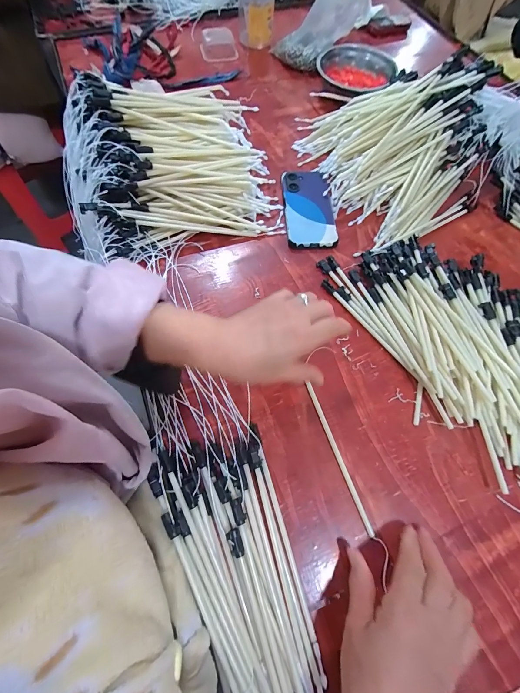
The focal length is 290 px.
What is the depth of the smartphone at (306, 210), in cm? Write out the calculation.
Edge pixels: (305, 171), (313, 248)
Real span parallel to the image plane ≈ 12.8 cm
Apparent span = √((313 − 305)² + (248 − 171)²) = 77 px
Depth = focal length × real span / apparent span = 290 × 12.8 / 77 = 48.2 cm
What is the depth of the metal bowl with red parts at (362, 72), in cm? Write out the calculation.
Edge pixels: (322, 53), (390, 82)
Real span parallel to the image plane ≈ 15.6 cm
Apparent span = √((390 − 322)² + (82 − 53)²) = 74 px
Depth = focal length × real span / apparent span = 290 × 15.6 / 74 = 61.1 cm
